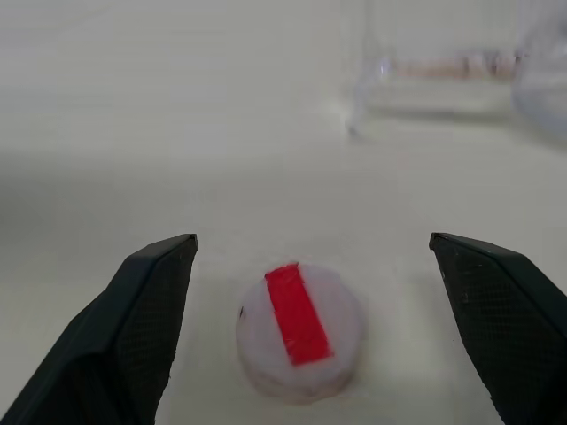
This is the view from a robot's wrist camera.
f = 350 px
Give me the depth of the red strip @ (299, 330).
Close to 3.5in.
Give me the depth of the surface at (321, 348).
Close to 3.4in.
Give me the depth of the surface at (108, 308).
Close to 2.4in.
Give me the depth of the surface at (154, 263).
Close to 2.9in.
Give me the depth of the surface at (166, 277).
Close to 3.0in.
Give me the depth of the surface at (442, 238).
Close to 3.7in.
